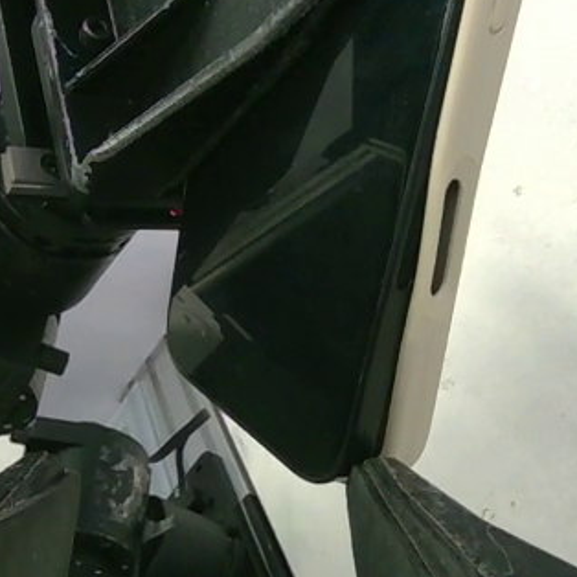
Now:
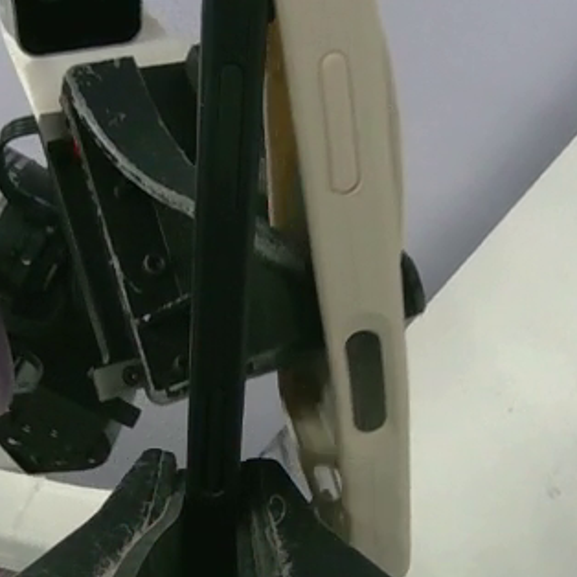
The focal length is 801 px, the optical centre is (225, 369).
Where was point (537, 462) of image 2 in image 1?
hidden
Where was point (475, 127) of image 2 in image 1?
hidden
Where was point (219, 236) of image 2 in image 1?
moved
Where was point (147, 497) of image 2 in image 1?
on the gripper
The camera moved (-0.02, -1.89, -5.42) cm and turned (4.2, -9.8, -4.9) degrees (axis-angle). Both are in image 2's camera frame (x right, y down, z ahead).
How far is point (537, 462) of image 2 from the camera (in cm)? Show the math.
In image 1: hidden, so can't triangulate
Estimated depth ≈ 47.6 cm
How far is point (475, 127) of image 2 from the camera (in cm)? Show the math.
In image 1: hidden, so can't triangulate
Estimated depth ≈ 69.4 cm
